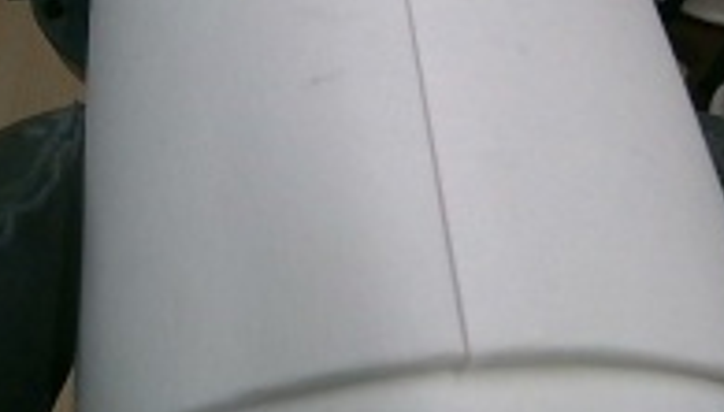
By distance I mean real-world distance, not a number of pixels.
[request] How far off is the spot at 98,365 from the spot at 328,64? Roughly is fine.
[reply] Best guess: 31 millimeters.
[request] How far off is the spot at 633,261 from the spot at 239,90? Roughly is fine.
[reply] Best guess: 34 millimeters.
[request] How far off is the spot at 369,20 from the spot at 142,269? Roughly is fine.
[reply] Best guess: 28 millimeters.
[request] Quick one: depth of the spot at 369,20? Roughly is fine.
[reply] Somewhere near 66 millimeters.
